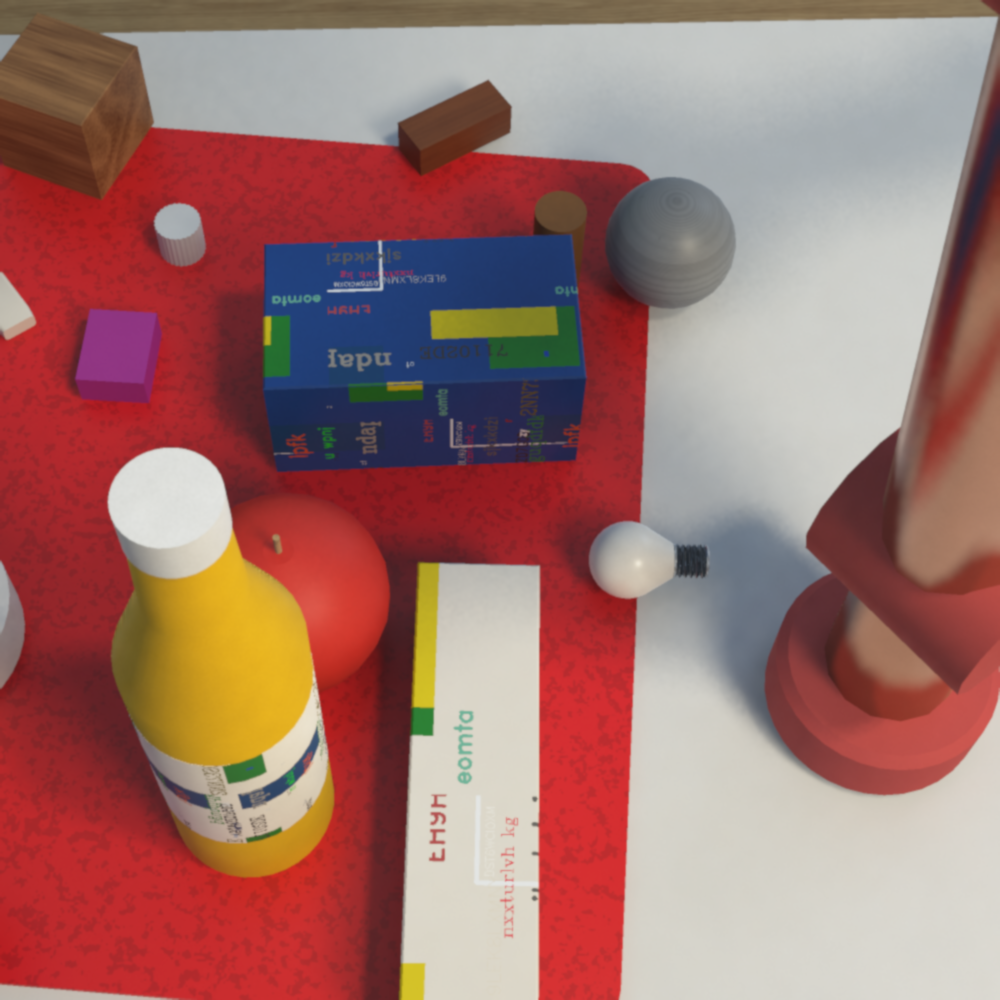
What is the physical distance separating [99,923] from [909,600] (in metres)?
0.310

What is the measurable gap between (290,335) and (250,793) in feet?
0.648

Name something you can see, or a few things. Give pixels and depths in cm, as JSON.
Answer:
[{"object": "ball", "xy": [670, 242], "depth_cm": 71.4}]

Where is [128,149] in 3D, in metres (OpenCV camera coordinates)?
(-0.172, -0.162, 0.789)

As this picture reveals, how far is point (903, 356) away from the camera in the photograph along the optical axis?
75.4cm

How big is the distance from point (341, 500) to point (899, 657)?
24.2cm

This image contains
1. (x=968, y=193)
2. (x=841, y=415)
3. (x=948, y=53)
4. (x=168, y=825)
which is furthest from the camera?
(x=948, y=53)

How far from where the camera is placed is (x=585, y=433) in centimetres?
72.7

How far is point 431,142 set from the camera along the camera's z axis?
0.780 metres

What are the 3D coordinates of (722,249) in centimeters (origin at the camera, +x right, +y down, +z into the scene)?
(9.4, -10.6, 72.3)

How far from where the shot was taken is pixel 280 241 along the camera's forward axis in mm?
773

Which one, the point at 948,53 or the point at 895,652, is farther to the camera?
the point at 948,53

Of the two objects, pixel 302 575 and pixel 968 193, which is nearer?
pixel 968 193

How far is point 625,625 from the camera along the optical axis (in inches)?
26.89

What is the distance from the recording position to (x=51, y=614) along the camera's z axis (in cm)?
67.8

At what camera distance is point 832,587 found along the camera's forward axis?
65.7 centimetres

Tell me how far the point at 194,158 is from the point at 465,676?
0.308 metres

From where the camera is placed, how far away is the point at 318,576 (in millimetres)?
613
